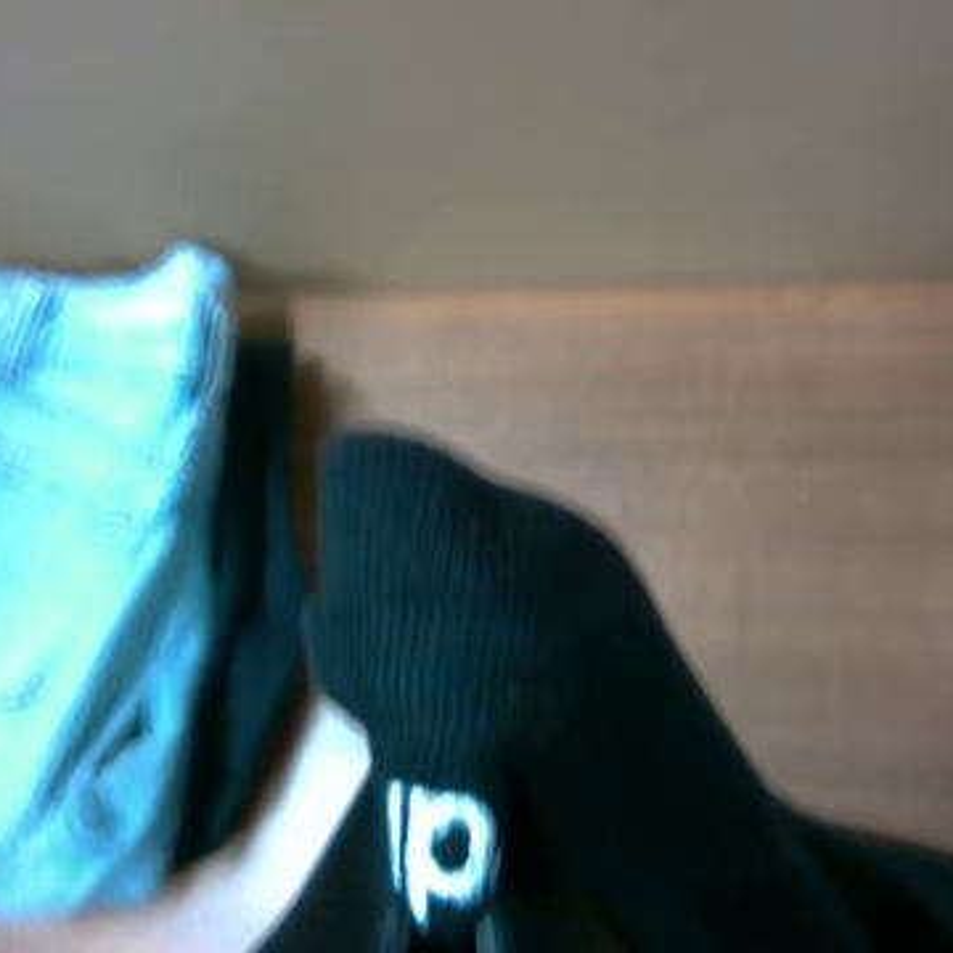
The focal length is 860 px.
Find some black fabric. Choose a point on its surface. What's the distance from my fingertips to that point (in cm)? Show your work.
Where the fingertips would meet: at (445, 782), depth ≈ 9.5 cm
Black fabric: at (255, 671), depth ≈ 39.0 cm
Forward = object depth - fingertip depth = 39.0 - 9.5 = 29.5 cm
Right of the fingertips ≈ -8.9 cm
Down from the fingertips ≈ 5.4 cm
Distance = √(forward² + right² + down²) = √(29.5² + (-8.9)² + 5.4²) = 31.3 cm
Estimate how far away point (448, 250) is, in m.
0.44
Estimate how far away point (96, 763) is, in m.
0.36
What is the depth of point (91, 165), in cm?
42.0
